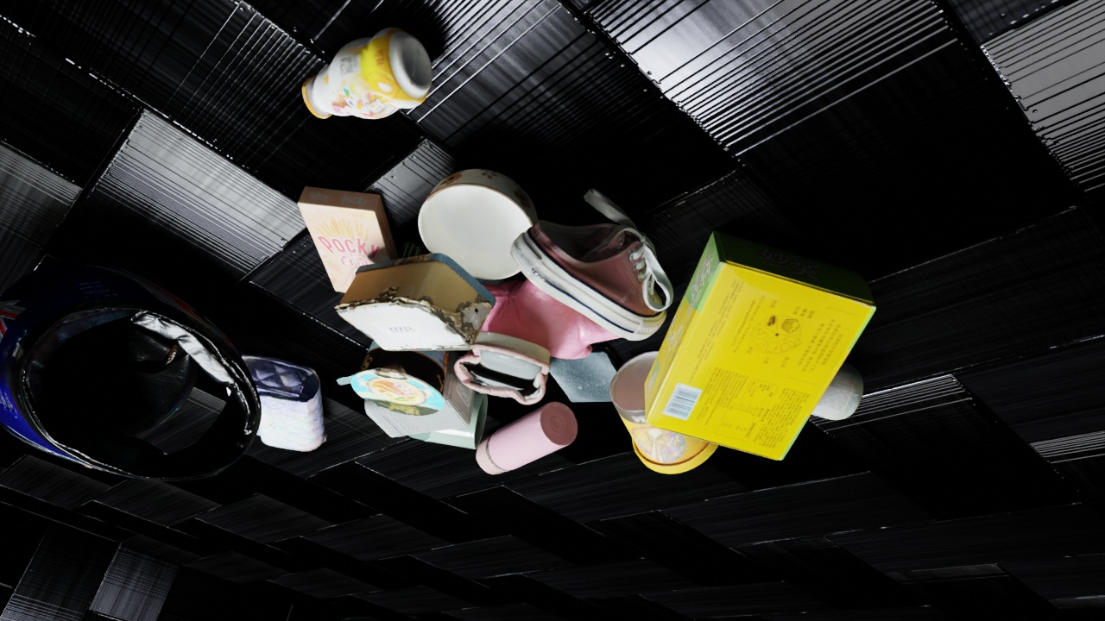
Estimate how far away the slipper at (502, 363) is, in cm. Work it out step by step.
Edges: (454, 364), (546, 389)
Physical span across the view ≈ 11.0 cm
Apparent span = √((546 - 454)² + (389 - 364)²) = 95 px
Focal length ≈ 790 px
Depth = focal length · physical span / apparent span = 790 · 11.0 / 95 = 91.5 cm
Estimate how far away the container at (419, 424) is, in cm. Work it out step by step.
Edges: (364, 402), (473, 402)
Physical span across the view ≈ 14.2 cm
Apparent span = 473 - 364 = 109 px
Depth = focal length · physical span / apparent span = 790 · 14.2 / 109 = 102.9 cm
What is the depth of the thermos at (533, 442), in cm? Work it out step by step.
Edges: (477, 463), (574, 415)
Physical span across the view ≈ 16.3 cm
Apparent span = √((574 - 477)² + (463 - 415)²) = 108 px
Depth = focal length · physical span / apparent span = 790 · 16.3 / 108 = 119.2 cm
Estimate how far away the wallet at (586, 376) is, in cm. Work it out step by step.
Edges: (549, 372), (616, 372)
Physical span across the view ≈ 8.7 cm
Apparent span = 616 - 549 = 67 px
Depth = focal length · physical span / apparent span = 790 · 8.7 / 67 = 102.6 cm
